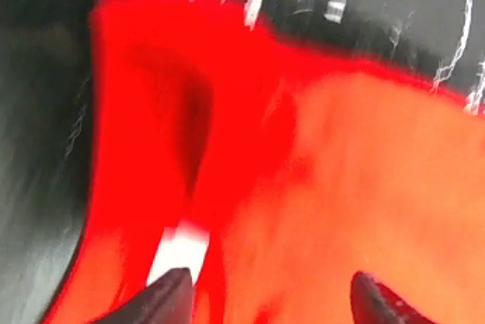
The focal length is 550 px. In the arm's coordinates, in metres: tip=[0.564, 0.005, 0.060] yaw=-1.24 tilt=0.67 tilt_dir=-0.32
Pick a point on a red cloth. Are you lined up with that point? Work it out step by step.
Red cloth: pixel (324, 166)
Going straight down, the gripper lands at: (221, 231)
Gap right in the picture ≈ 0.036 m
Gap up in the picture ≈ 0.019 m
Picture right, in the arm's axes = (cos(yaw), sin(yaw)) = (cos(-1.24), sin(-1.24)) = (0.325, -0.946)
Picture up, in the arm's axes = (-sin(yaw), cos(yaw)) = (0.946, 0.325)
Move = gap right · picture right + gap up · picture up = 0.036 · (0.325, -0.946) + 0.019 · (0.946, 0.325) = (0.030, -0.028) m
Target = tip + move = (0.564, 0.005) + (0.030, -0.028) = (0.594, -0.023) m
Length of the move = √(0.030² + (-0.028)²) = 0.041 m
Lined up (within 0.02 m)? 0.041 ≥ 0.02, so no
